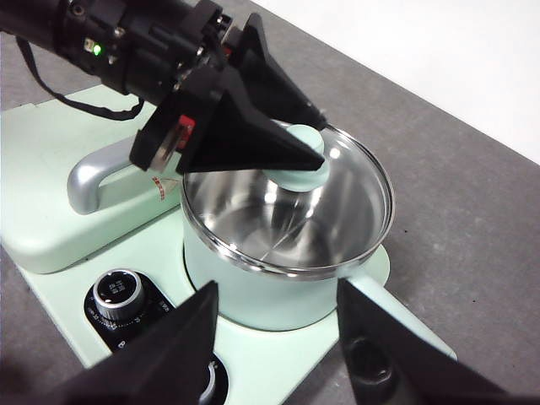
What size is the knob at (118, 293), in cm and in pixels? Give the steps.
Real size ≈ 3.7 cm
Endpoints: (112, 270), (125, 319)
Size in pixels = √((125 - 112)² + (319 - 270)²) = 51 px
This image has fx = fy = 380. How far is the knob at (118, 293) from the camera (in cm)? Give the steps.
Distance = focal length · real size / size in pixels = 380 · 3.7 / 51 = 27.6 cm
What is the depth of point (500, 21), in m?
0.55
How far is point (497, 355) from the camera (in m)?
0.38
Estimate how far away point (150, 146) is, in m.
0.19
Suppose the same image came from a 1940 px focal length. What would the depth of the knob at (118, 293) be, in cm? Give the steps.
Distance = focal length · real size / size in pixels = 1940 · 3.7 / 51 = 140.7 cm
